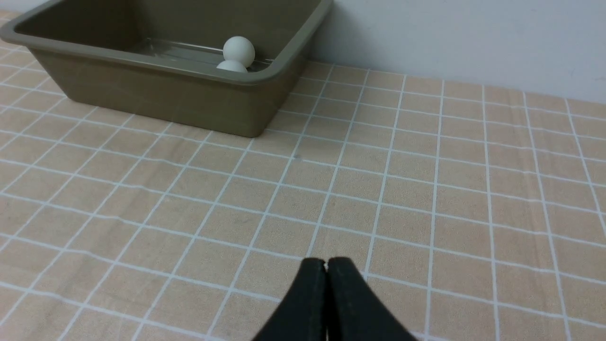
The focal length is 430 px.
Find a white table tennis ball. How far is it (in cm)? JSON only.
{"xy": [238, 49], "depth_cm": 53.6}
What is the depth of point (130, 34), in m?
0.58
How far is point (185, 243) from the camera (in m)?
0.35
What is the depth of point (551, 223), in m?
0.38
